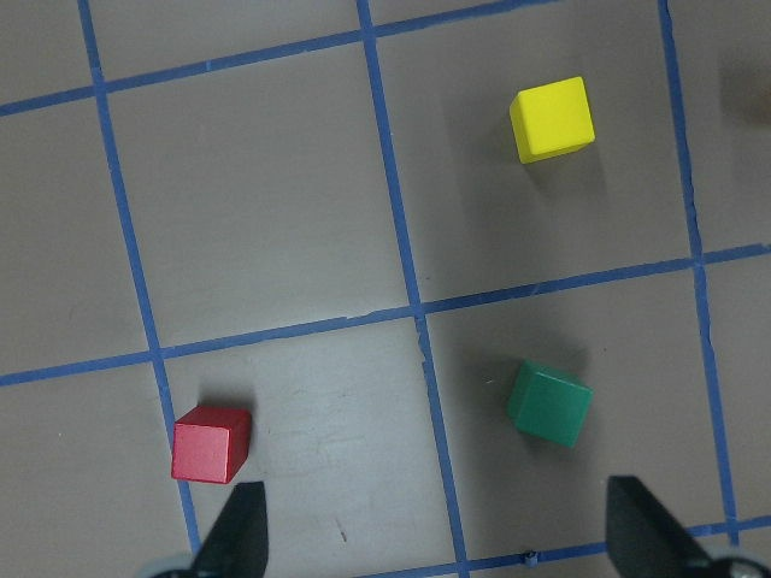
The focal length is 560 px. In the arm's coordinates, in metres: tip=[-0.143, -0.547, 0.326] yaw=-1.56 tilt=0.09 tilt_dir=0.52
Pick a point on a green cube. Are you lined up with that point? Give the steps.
Green cube: pixel (549, 402)
Going straight down, the gripper lands at: (422, 342)
Offset right in the image ≈ 0.099 m
Offset up in the image ≈ -0.043 m
Image right, in the arm's axes = (cos(yaw), sin(yaw)) = (cos(-1.56), sin(-1.56)) = (0.011, -1.000)
Image up, in the arm's axes = (-sin(yaw), cos(yaw)) = (1.000, 0.011)
Move = offset right × image right + offset up × image up = 0.099 × (0.011, -1.000) + (-0.043) × (1.000, 0.011) = (-0.042, -0.099) m
Target = tip + move = (-0.143, -0.547) + (-0.042, -0.099) = (-0.185, -0.646) m
Length of the move = √((-0.042)² + (-0.099)²) = 0.108 m
Lined up (within 0.02 m)? 0.108 ≥ 0.02, so no
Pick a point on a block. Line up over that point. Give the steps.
Block: pixel (210, 448)
Going straight down, the gripper lands at: (422, 342)
Offset right in the image ≈ -0.177 m
Offset up in the image ≈ -0.078 m
Image right, in the arm's axes = (cos(yaw), sin(yaw)) = (cos(-1.56), sin(-1.56)) = (0.011, -1.000)
Image up, in the arm's axes = (-sin(yaw), cos(yaw)) = (1.000, 0.011)
Move = offset right × image right + offset up × image up = -0.177 × (0.011, -1.000) + (-0.078) × (1.000, 0.011) = (-0.080, 0.176) m
Target = tip + move = (-0.143, -0.547) + (-0.080, 0.176) = (-0.223, -0.371) m
Length of the move = √((-0.080)² + 0.176²) = 0.193 m
Lined up before the move (within 0.02 m)? 0.193 ≥ 0.02, so no
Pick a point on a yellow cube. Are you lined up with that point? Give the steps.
Yellow cube: pixel (552, 125)
Going straight down, the gripper lands at: (422, 342)
Offset right in the image ≈ 0.101 m
Offset up in the image ≈ 0.171 m
Image right, in the arm's axes = (cos(yaw), sin(yaw)) = (cos(-1.56), sin(-1.56)) = (0.011, -1.000)
Image up, in the arm's axes = (-sin(yaw), cos(yaw)) = (1.000, 0.011)
Move = offset right × image right + offset up × image up = 0.101 × (0.011, -1.000) + 0.171 × (1.000, 0.011) = (0.172, -0.099) m
Target = tip + move = (-0.143, -0.547) + (0.172, -0.099) = (0.029, -0.646) m
Length of the move = √(0.172² + (-0.099)²) = 0.198 m
Lined up (within 0.02 m)? 0.198 ≥ 0.02, so no
